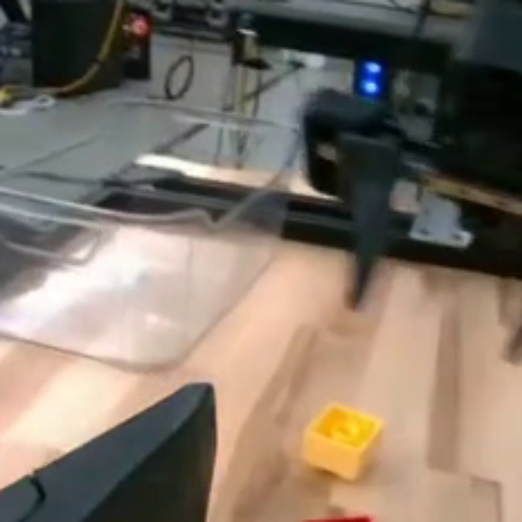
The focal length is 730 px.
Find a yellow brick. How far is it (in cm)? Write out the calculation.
Location: (340, 435)
Opposite edges: (309, 427), (369, 452)
Size in pixels = √((369 − 309)² + (452 − 427)²) = 65 px
True size ≈ 3.5 cm
Depth = focal length × true size / size in pixels = 730 × 3.5 / 65 = 39.3 cm
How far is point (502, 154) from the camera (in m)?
0.337
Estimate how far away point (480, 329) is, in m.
0.546
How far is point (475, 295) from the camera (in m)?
0.597
